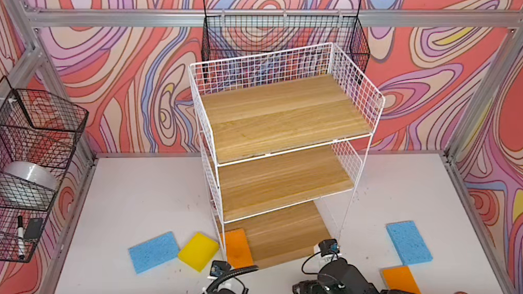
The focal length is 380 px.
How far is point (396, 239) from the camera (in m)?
1.02
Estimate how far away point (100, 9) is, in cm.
92.1
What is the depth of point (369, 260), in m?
1.00
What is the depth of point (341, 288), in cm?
62.8
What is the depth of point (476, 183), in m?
1.18
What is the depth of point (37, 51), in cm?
94.4
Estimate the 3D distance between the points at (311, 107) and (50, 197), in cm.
54.0
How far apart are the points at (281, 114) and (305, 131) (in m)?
0.07
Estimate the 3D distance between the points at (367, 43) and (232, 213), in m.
0.61
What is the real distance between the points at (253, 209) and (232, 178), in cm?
9.6
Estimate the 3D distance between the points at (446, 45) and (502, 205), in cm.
46.2
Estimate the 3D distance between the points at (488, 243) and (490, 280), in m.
0.15
